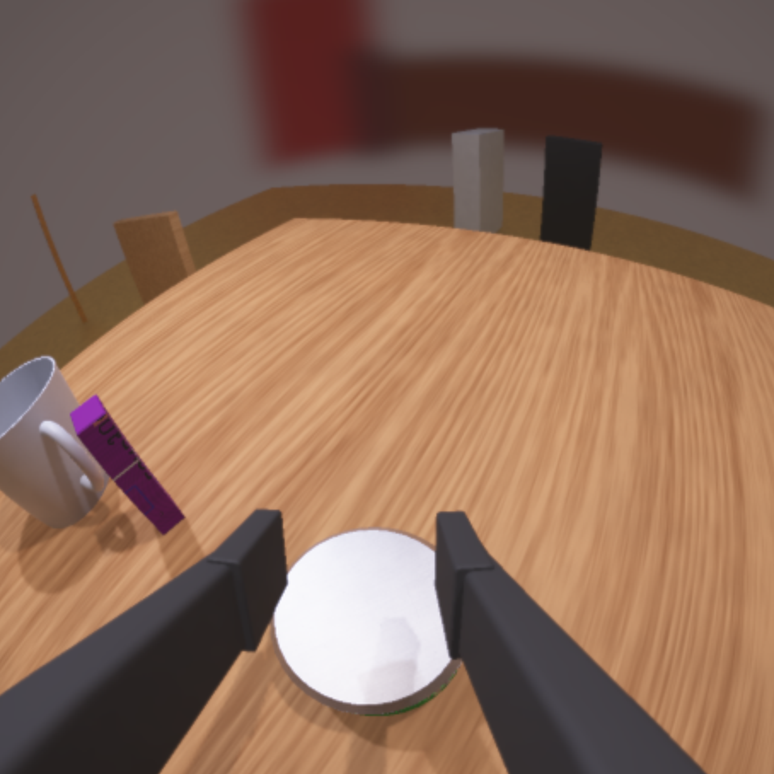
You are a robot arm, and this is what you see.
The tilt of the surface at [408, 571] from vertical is 90 deg.
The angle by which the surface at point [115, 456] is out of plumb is 0 deg.
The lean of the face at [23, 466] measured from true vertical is 3 deg.
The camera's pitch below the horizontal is 40 deg.
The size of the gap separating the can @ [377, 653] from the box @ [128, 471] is 9.7 centimetres.
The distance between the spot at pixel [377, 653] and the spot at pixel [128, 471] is 15.6 centimetres.
